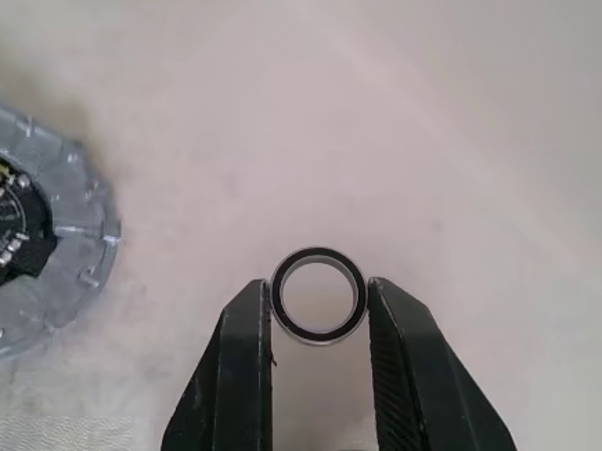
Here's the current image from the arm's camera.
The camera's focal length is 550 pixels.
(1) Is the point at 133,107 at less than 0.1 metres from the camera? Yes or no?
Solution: no
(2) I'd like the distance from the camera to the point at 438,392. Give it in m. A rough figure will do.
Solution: 0.07 metres
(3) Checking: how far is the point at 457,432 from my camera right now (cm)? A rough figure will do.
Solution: 7 centimetres
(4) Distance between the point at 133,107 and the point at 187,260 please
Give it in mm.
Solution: 65 millimetres
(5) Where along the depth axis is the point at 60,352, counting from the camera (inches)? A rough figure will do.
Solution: 6 inches
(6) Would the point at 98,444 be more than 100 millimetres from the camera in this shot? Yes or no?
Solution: yes
